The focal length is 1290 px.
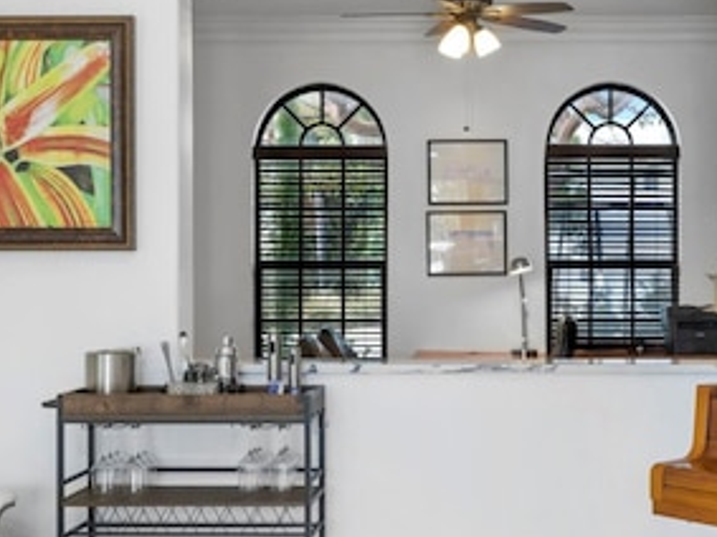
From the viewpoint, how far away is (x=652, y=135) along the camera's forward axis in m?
8.95

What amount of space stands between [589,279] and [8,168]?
17.1 ft

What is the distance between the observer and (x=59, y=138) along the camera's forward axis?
4.67 metres

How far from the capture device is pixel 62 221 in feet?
15.3

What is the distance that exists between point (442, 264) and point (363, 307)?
63cm

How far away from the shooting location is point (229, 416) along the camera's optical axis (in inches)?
170

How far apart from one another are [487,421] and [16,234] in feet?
5.89

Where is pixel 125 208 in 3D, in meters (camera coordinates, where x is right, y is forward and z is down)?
(-0.82, 4.64, -0.21)

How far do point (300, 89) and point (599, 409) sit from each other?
195 inches

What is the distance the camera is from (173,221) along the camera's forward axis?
468 cm

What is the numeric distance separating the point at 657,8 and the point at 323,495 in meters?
5.08

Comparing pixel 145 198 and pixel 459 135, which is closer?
pixel 145 198

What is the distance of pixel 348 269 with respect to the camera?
9.09m

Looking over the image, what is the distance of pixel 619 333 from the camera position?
900 cm

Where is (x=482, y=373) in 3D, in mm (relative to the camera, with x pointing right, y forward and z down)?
(450, 4661, 381)

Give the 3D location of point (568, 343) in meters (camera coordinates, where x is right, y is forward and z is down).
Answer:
(1.41, 8.59, 0.50)

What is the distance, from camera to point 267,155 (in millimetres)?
9105

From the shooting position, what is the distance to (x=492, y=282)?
8.99 metres

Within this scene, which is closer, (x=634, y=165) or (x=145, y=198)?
(x=145, y=198)

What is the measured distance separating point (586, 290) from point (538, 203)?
2.28ft
